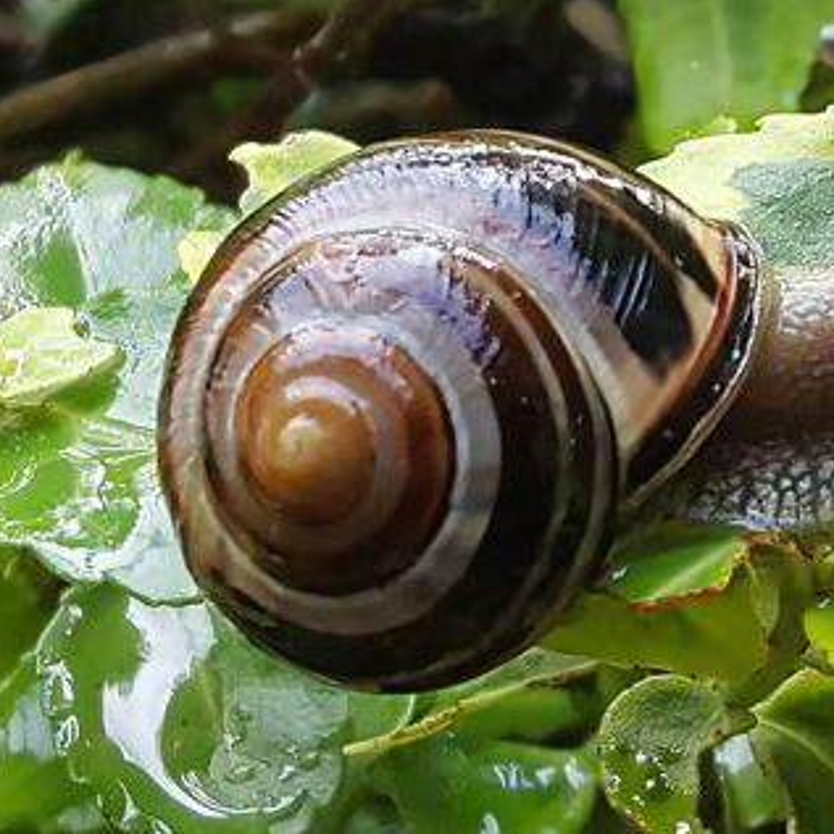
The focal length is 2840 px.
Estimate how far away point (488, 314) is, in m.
0.102
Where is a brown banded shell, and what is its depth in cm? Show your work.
Location: (440, 395)
Opposite edges: (198, 580), (687, 211)
Apparent size = √((687 − 198)² + (580 − 211)²) = 613 px
Actual size ≈ 2.2 cm
Depth = focal length × actual size / apparent size = 2840 × 2.2 / 613 = 10.2 cm
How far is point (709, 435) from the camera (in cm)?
10.7
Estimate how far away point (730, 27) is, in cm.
13.0
